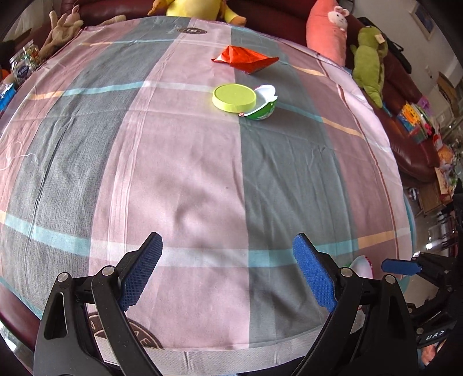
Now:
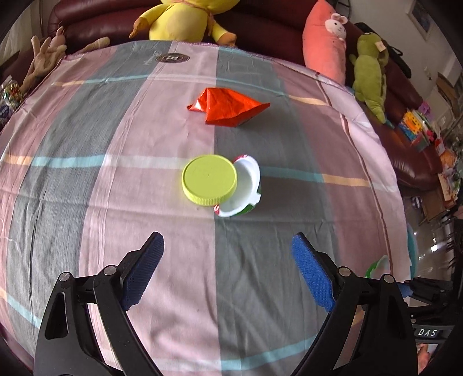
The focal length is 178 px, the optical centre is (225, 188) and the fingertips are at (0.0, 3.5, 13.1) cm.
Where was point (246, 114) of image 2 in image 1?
[260, 63]
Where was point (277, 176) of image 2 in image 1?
[285, 108]
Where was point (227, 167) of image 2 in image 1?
[248, 91]
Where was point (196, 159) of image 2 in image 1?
[223, 85]
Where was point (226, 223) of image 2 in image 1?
[248, 126]
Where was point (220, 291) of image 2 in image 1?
[246, 175]
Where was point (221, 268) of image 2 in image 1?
[246, 156]
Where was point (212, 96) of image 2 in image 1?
[234, 50]
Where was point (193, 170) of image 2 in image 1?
[222, 90]
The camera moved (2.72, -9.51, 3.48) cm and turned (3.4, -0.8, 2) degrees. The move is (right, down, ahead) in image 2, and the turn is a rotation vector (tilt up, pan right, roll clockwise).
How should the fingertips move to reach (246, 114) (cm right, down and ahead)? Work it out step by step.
Same point in image 1: (260, 63)
Lens distortion: too large to triangulate
Estimated depth ≈ 20.2 cm
Right of the camera ≈ 2.4 cm
Down from the camera ≈ -8.9 cm
Offset = (right, down, depth) − fingertips = (2.4, -8.9, 20.2) − (0.0, 3.5, 13.1) = (2.4, -12.4, 7.1) cm
Between the fingers? no
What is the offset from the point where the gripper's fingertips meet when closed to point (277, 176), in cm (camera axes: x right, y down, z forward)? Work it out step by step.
Same point in image 1: (285, 108)
Lens distortion: too large to triangulate
Estimated depth ≈ 21.2 cm
Right of the camera = (x − centre x) × depth / focal length = (277 − 225) × 21.2 / 178 = 6.2 cm
Down from the camera = (y − centre y) × depth / focal length = (176 − 188) × 21.2 / 178 = -1.4 cm
Offset = (right, down, depth) − fingertips = (6.2, -1.4, 21.2) − (0.0, 3.5, 13.1) = (6.2, -4.9, 8.1) cm
Between the fingers? no
